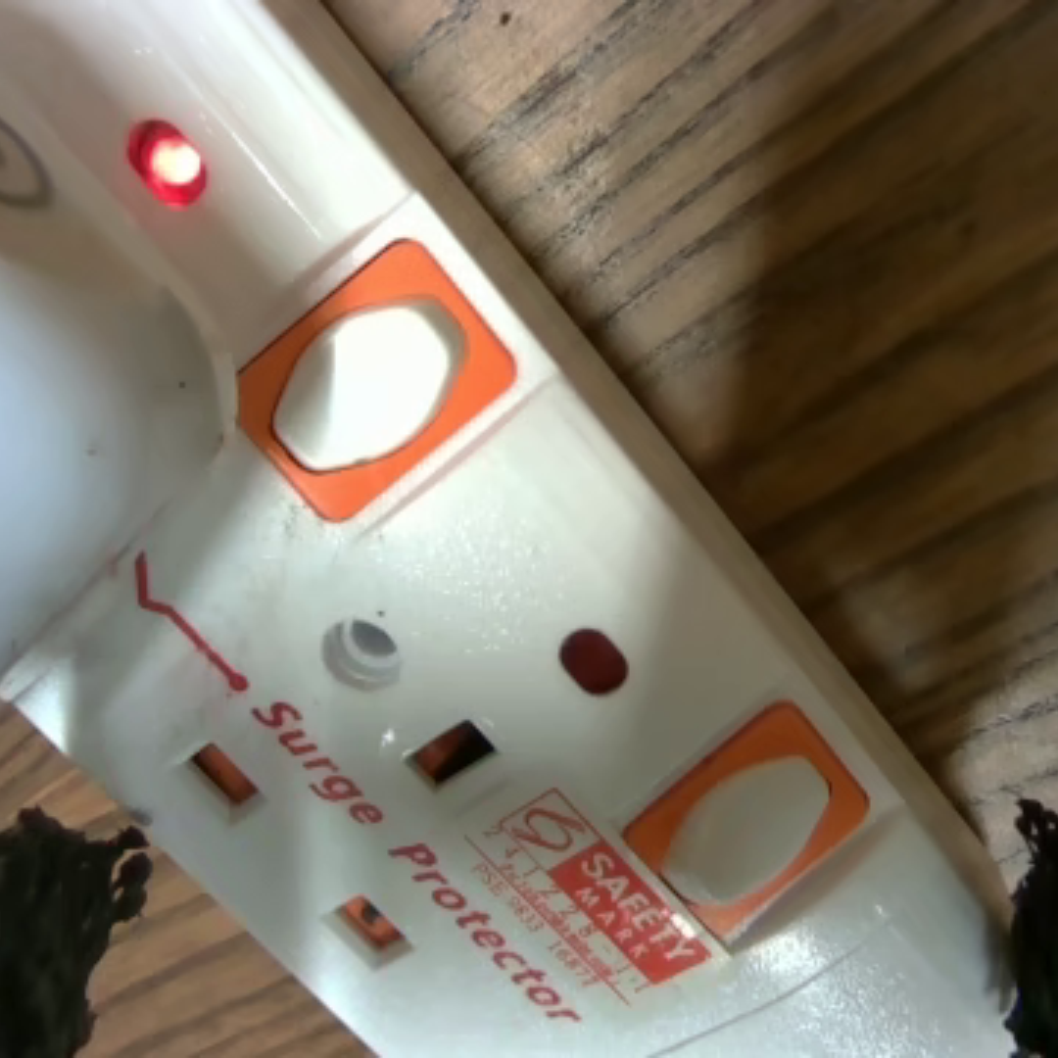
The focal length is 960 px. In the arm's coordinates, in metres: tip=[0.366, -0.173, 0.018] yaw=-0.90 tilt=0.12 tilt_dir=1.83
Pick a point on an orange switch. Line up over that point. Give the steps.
Orange switch: pixel (768, 803)
Going straight down, the gripper lands at: (566, 874)
Gap right in the image: about 0.019 m
Gap up in the image: about 0.009 m
Image right, in the arm's axes = (cos(yaw), sin(yaw)) = (cos(-0.90), sin(-0.90)) = (0.622, -0.783)
Image up, in the arm's axes = (-sin(yaw), cos(yaw)) = (0.783, 0.622)
Move = gap right * image right + gap up * image up = 0.019 * (0.622, -0.783) + 0.009 * (0.783, 0.622) = (0.019, -0.009) m
New position = tip + move = (0.366, -0.173) + (0.019, -0.009) = (0.385, -0.182) m
Length of the move = sqrt(0.019^2 + (-0.009)^2) = 0.021 m
Lined up to begin with (within 0.02 m)? 0.021 >= 0.02, so no
